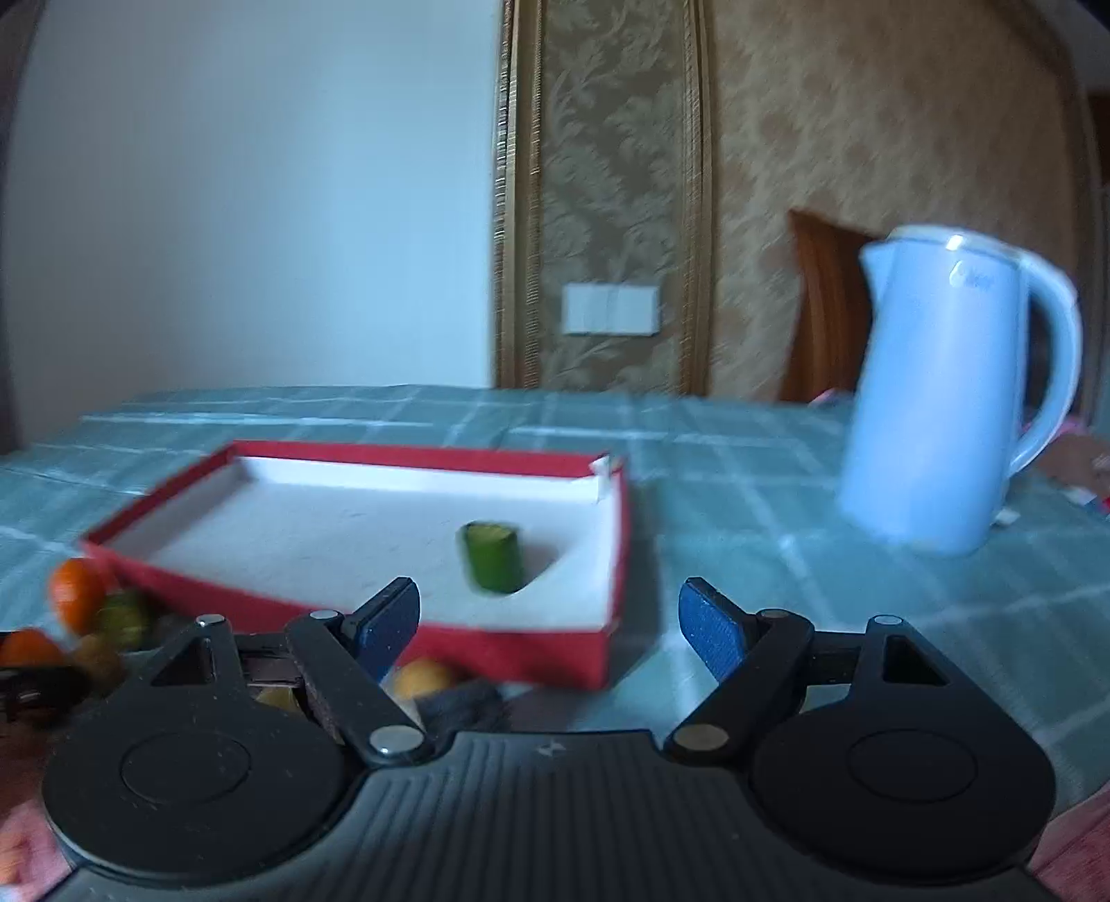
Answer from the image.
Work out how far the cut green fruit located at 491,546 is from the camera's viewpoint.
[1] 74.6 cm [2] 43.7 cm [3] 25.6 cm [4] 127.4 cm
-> [3] 25.6 cm
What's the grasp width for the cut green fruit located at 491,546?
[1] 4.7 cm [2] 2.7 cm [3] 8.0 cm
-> [2] 2.7 cm
